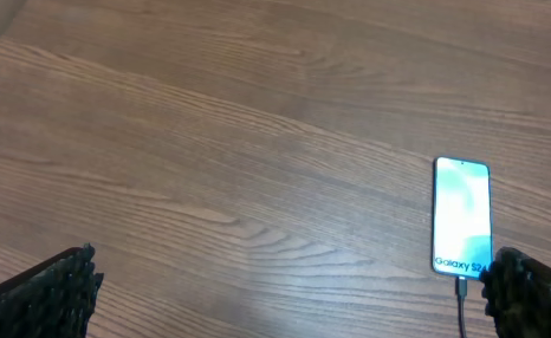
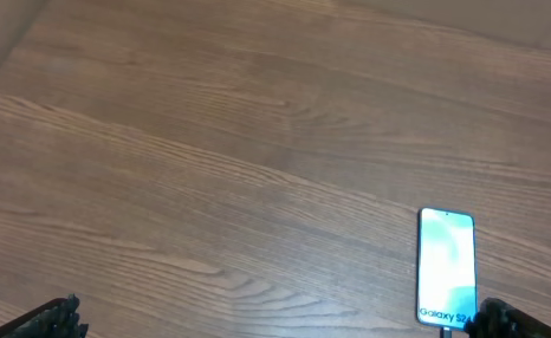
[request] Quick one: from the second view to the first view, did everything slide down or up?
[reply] up
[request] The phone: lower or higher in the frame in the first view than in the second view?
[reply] higher
